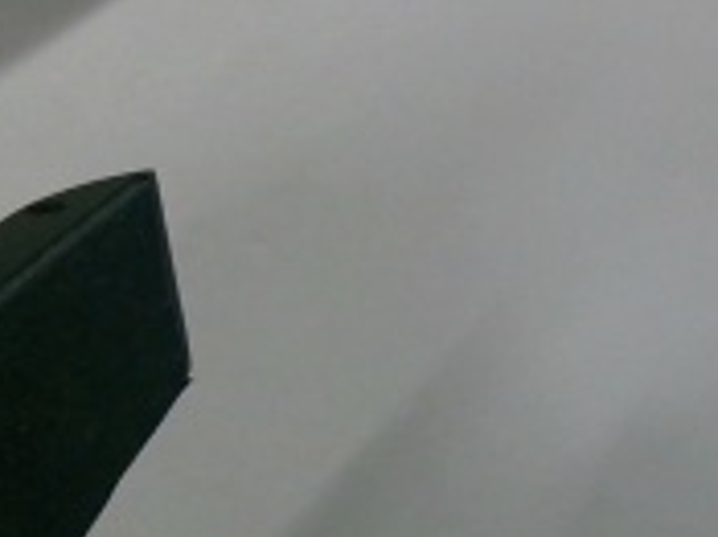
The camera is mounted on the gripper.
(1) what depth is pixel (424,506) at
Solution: Approximately 128 mm.
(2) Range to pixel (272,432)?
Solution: Approximately 138 mm.
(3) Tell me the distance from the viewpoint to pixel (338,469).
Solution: Approximately 133 mm.
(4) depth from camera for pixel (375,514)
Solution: Approximately 129 mm.
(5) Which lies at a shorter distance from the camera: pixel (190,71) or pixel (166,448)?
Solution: Pixel (166,448).
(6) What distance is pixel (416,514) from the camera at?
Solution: Approximately 128 mm.
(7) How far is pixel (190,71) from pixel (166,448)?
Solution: Approximately 76 mm.
